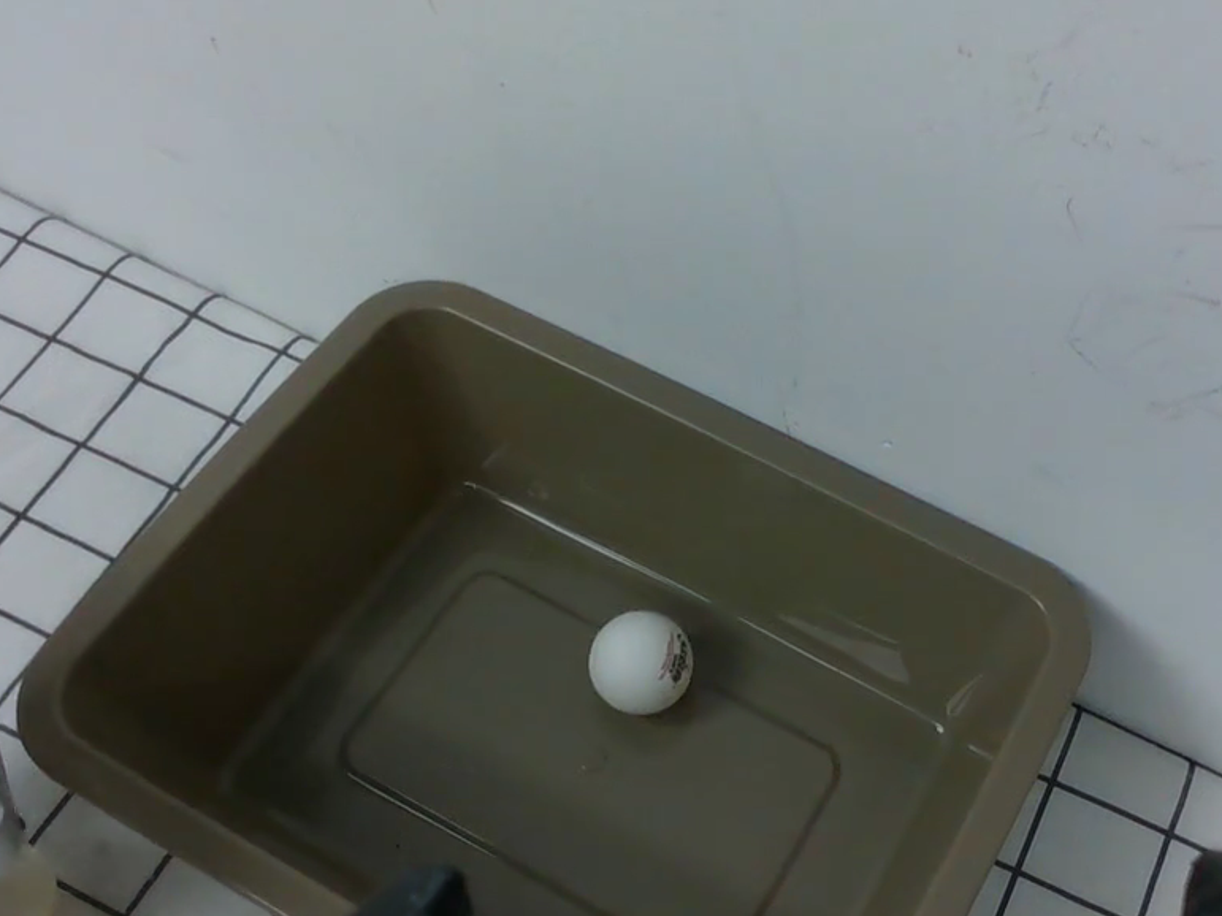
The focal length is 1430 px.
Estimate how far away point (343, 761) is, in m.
0.57
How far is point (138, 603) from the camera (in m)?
0.50
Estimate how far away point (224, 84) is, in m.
0.55
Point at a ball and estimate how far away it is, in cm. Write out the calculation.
Position in the image: (642, 655)
Edges: (588, 662), (691, 662)
Size in the image = 691 - 588 = 103 px
True size ≈ 4.1 cm
Depth = focal length * true size / size in the image = 1430 * 4.1 / 103 = 56.9 cm
